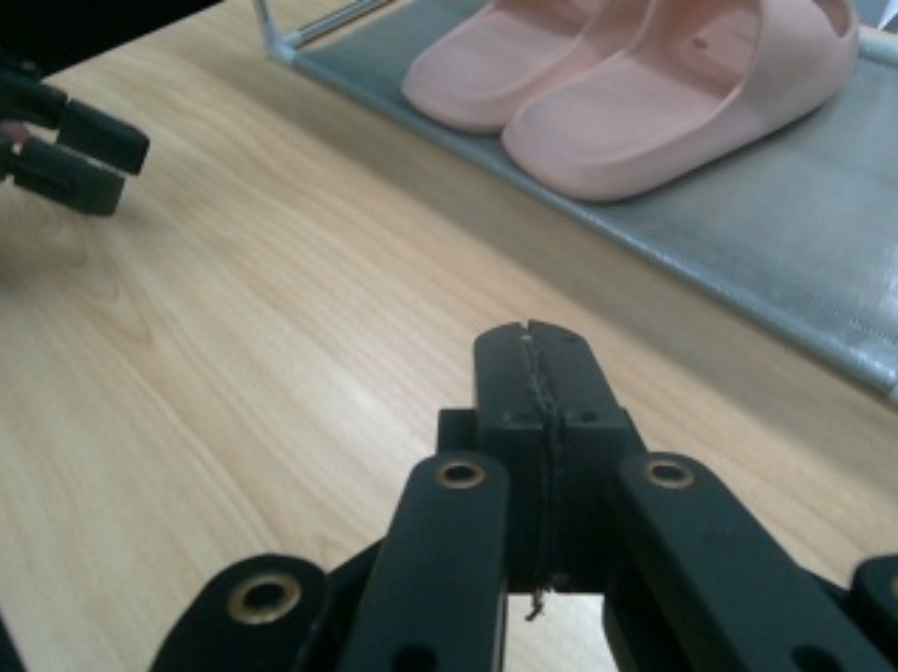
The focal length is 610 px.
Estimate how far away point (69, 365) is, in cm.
29.2
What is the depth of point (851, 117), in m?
0.363
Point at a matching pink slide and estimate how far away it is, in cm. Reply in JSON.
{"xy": [721, 38], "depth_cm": 39.7}
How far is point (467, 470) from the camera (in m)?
0.076
